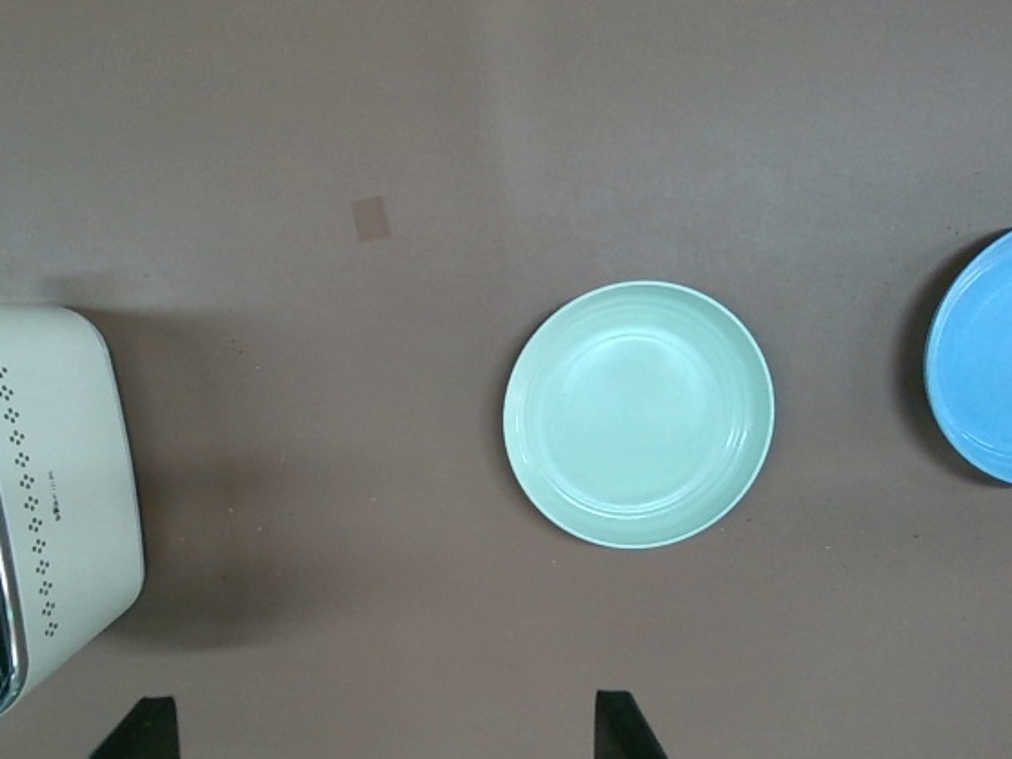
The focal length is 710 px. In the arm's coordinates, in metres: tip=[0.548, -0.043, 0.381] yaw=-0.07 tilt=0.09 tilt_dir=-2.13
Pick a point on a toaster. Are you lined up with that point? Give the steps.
Toaster: at (51, 473)
Spot straight below the gripper: (445, 437)
Error right in the image ~ -0.242 m
Error up in the image ~ 0.001 m
Image right, in the arm's axes = (cos(yaw), sin(yaw)) = (cos(-0.07), sin(-0.07)) = (0.998, -0.070)
Image up, in the arm's axes = (-sin(yaw), cos(yaw)) = (0.070, 0.998)
Move = error right * image right + error up * image up = -0.242 * (0.998, -0.070) + 0.001 * (0.070, 0.998) = (-0.241, 0.018) m
New position = tip + move = (0.548, -0.043) + (-0.241, 0.018) = (0.307, -0.025) m
Length of the move = sqrt((-0.241)**2 + 0.018**2) = 0.242 m
Lined up (within 0.02 m)? 0.242 >= 0.02, so no
